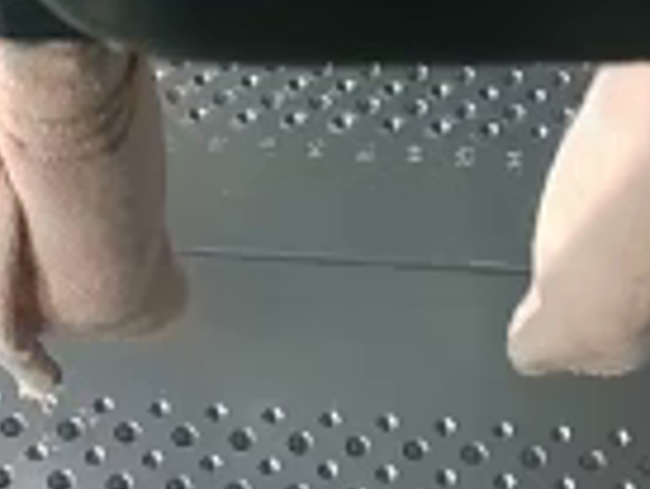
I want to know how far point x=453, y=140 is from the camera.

Depth: 59.0 cm.

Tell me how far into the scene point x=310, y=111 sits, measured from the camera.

59.7 cm.

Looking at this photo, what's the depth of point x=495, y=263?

It's 55.2 cm away.

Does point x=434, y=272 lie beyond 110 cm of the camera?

nope

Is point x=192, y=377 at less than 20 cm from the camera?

nope

